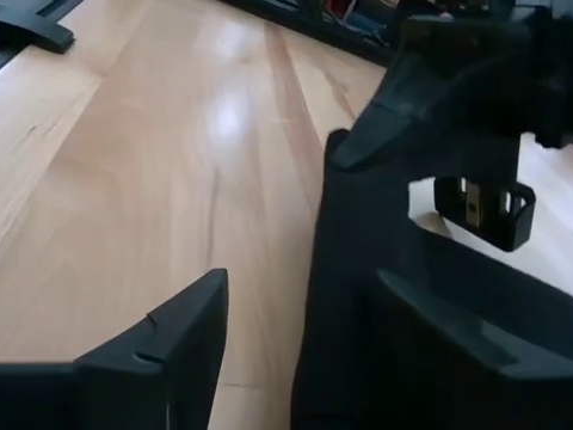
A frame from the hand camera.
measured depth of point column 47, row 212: 4.9 inches
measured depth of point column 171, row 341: 2.5 inches
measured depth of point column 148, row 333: 2.6 inches
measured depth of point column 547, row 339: 7.3 inches
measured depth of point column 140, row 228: 5.4 inches
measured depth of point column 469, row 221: 8.8 inches
